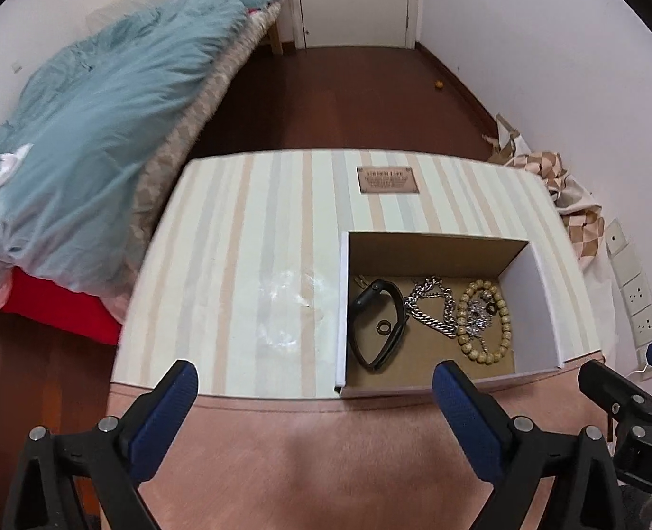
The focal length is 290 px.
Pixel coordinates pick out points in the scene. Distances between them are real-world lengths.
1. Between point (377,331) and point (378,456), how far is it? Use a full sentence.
Between point (378,456) and point (377,331), the distance is 0.113 metres.
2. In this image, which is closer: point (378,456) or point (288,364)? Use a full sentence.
Comparing how far point (378,456) and point (288,364) are from the camera, the nearer is point (378,456).
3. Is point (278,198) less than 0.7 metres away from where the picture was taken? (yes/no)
yes
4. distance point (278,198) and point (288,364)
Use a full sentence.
The distance separating point (278,198) and point (288,364) is roughly 0.199 metres.
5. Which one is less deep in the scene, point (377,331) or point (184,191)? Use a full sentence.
Of point (377,331) and point (184,191), the shallower in depth is point (377,331).
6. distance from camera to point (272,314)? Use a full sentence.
The photo places point (272,314) at a depth of 0.272 metres.
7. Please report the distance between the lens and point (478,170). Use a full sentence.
The photo places point (478,170) at a depth of 0.370 metres.
